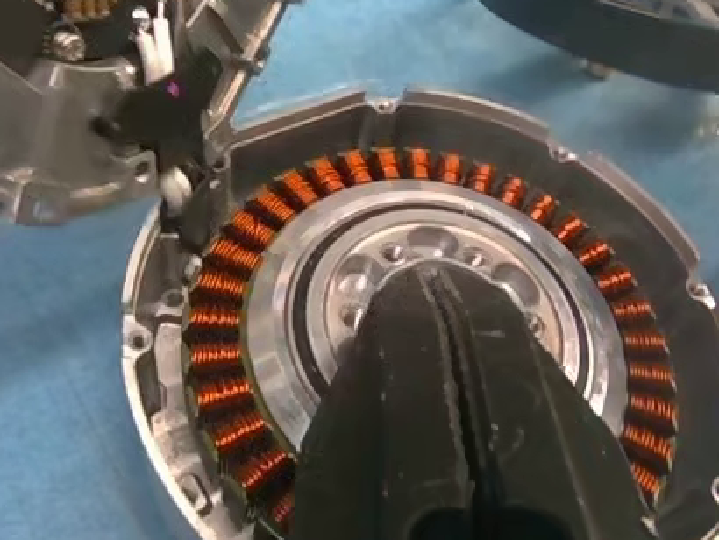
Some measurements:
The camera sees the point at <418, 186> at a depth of 12.3 cm.
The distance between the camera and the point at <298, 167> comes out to 12.6 cm.
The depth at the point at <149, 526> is 11.1 cm.
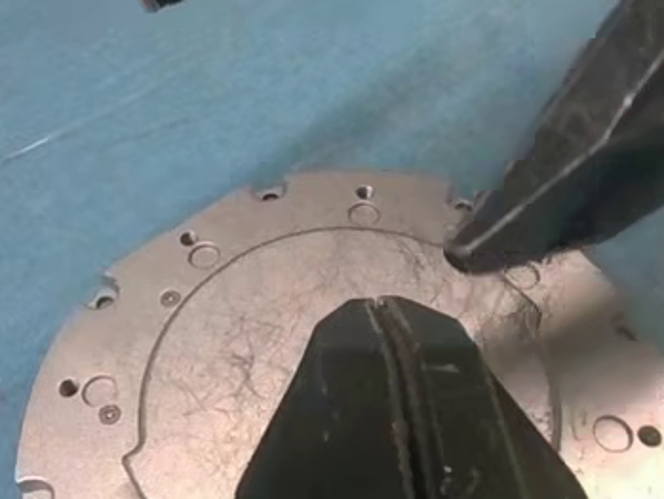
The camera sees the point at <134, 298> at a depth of 13.0 cm.
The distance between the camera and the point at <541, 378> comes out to 11.8 cm.
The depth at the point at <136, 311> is 12.8 cm.
